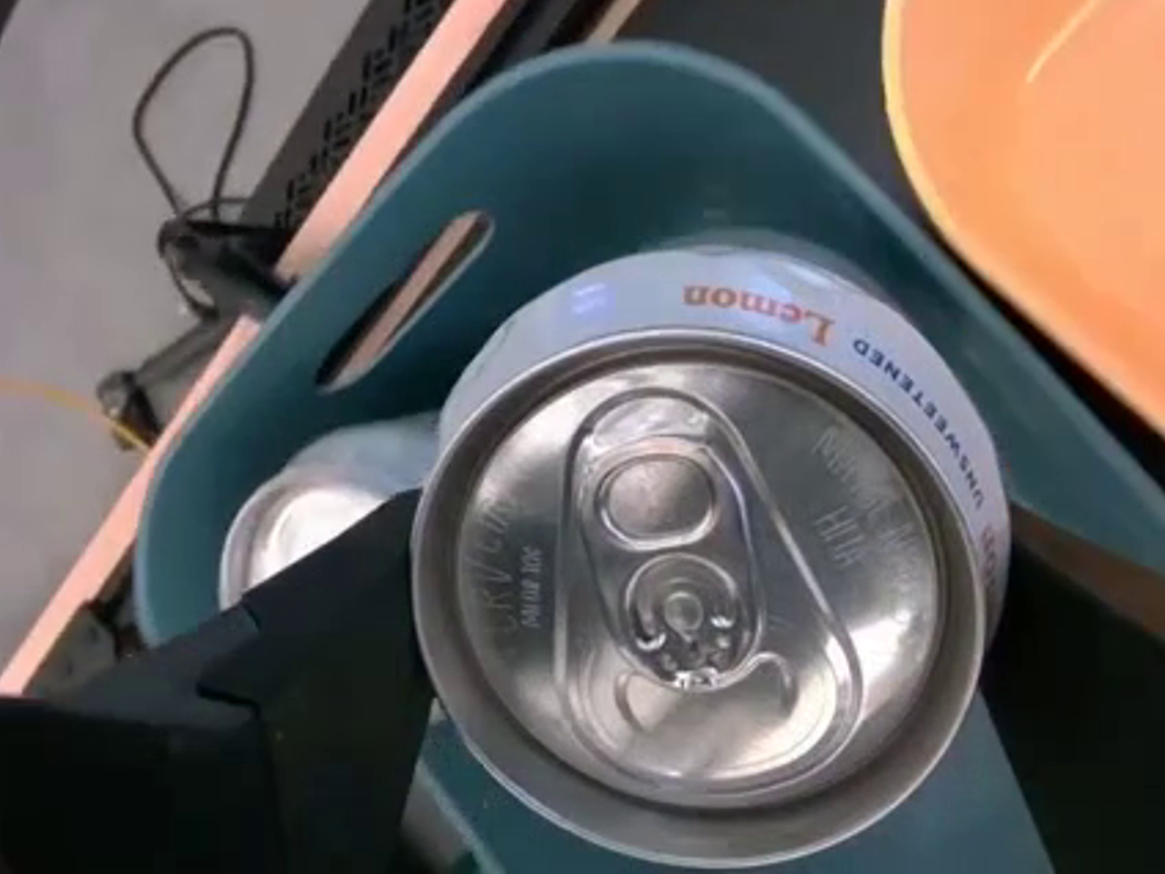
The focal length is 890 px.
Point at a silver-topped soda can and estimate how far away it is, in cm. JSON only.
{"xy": [710, 529], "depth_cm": 8.9}
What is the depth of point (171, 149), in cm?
135.2
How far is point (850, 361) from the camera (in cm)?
8.5
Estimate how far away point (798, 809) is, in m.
0.093
